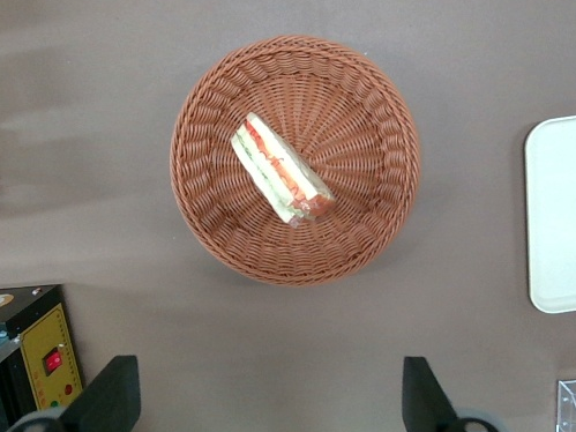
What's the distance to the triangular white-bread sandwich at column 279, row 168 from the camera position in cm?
Close to 48.2 centimeters.
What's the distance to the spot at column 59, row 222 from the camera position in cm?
Close to 61.7 centimeters.
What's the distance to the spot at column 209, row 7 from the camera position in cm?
Close to 54.3 centimeters.
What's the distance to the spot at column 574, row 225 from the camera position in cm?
Close to 57.8 centimeters.
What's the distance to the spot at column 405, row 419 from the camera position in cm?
Close to 14.0 centimeters.
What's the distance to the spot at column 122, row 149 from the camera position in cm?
Close to 58.9 centimeters.
